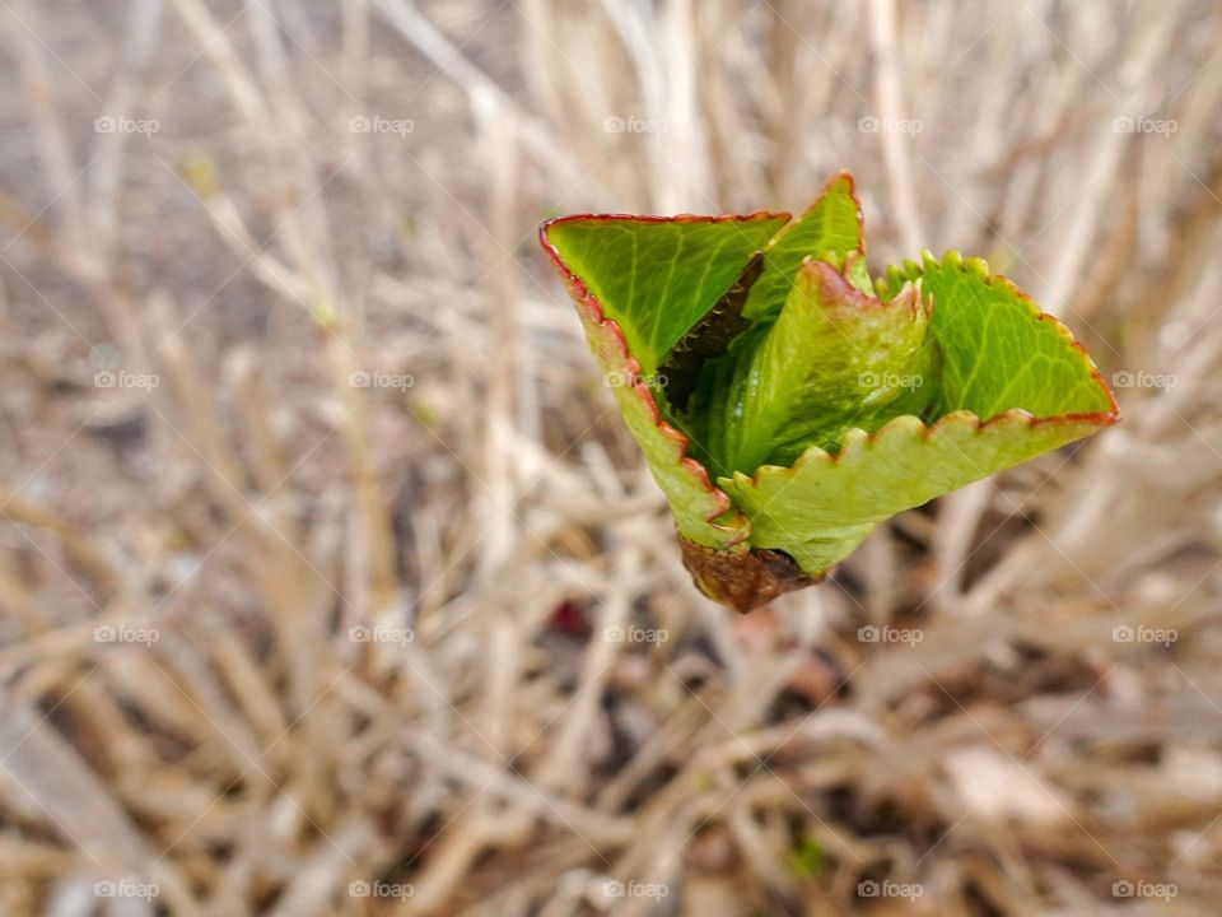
(1) What depth would a depth sensor at the camera report for the surface at (628, 238)? Answer in a sentence.
Solution: In camera coordinates, the surface at (628, 238) has a depth of 9.3 cm.
(2) Where along the depth axis is the small green sprout at (810, 377), counting from the camera? Answer in a sentence.
Solution: Relative to the camera, the small green sprout at (810, 377) sits at a depth of 9.0 cm.
(3) What distance separates the surface at (808, 344) from the camera? Answer in a sentence.
Solution: The camera depth at the surface at (808, 344) is 8.9 cm.
(4) Give the depth of the surface at (674, 338) relative to the camera. Answer in a sentence.
Solution: The camera depth at the surface at (674, 338) is 10.0 cm.
(5) Compute the depth of the surface at (677, 270) in camera coordinates. Answer in a sentence.
Solution: Measured from the camera, the surface at (677, 270) is 9.7 cm away.
(6) Calculate the distance from the small green sprout at (810, 377) to the surface at (808, 344). Answer in a sentence.
Solution: The distance separating the small green sprout at (810, 377) and the surface at (808, 344) is roughly 0.2 cm.
